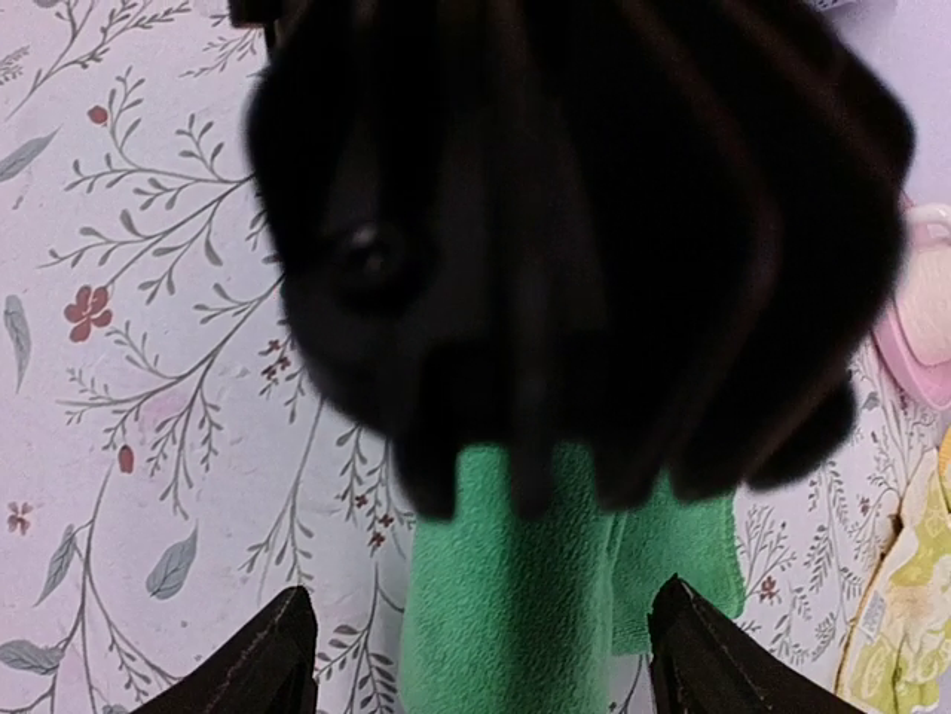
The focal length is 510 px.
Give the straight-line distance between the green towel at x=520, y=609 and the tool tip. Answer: I'd put it at 1.0 centimeters.
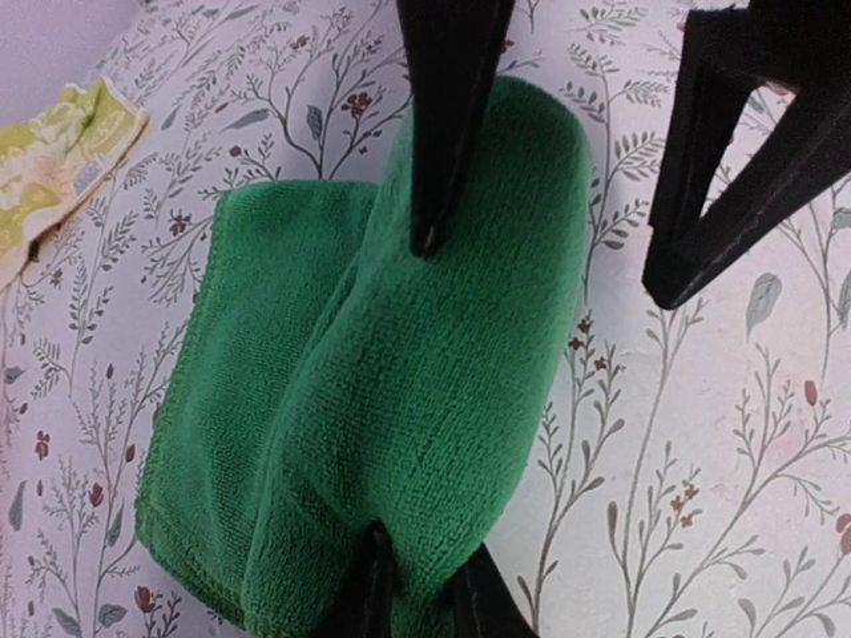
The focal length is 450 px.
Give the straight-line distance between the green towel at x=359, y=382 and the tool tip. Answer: I'd put it at 4.1 centimeters.
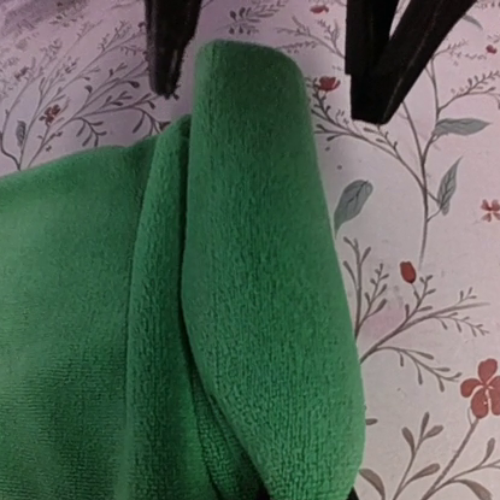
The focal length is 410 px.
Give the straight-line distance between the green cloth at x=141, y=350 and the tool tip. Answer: I'd put it at 5.6 centimeters.
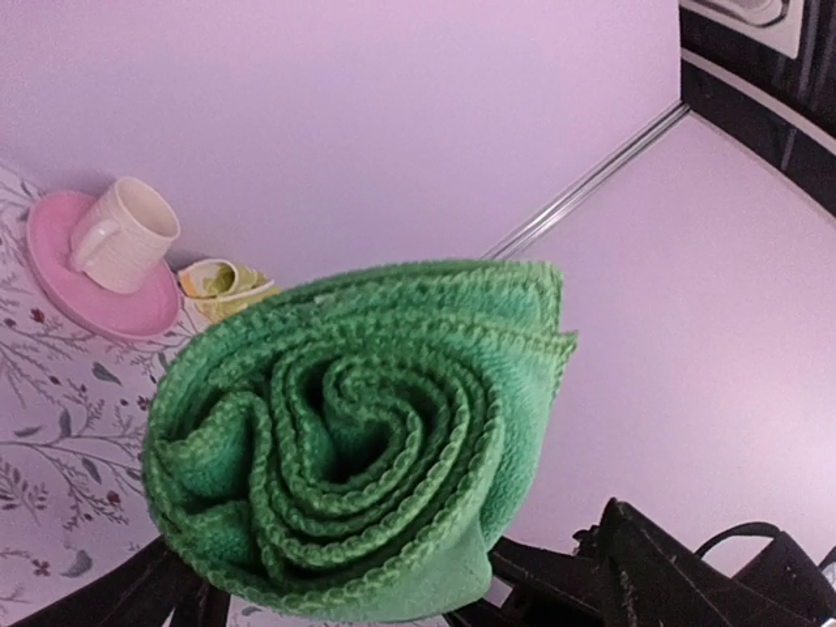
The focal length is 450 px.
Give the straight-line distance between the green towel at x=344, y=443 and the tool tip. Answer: I'd put it at 4.0 centimeters.
